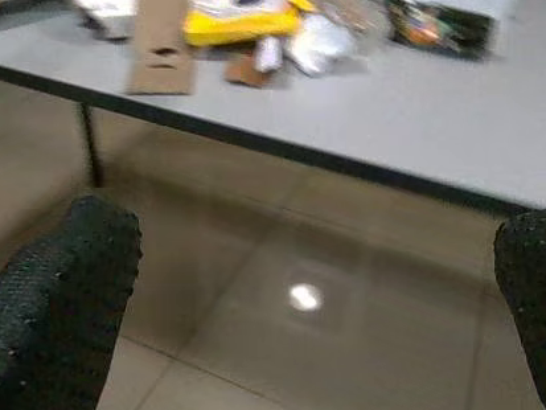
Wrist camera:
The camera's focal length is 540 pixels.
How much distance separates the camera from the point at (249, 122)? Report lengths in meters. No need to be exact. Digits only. 0.42
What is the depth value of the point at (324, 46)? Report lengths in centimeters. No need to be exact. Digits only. 49
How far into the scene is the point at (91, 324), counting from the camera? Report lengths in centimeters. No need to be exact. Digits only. 8
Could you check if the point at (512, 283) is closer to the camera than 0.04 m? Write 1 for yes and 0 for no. 0
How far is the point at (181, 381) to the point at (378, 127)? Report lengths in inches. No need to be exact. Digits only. 29
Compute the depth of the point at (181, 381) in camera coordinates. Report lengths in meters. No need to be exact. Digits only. 1.01
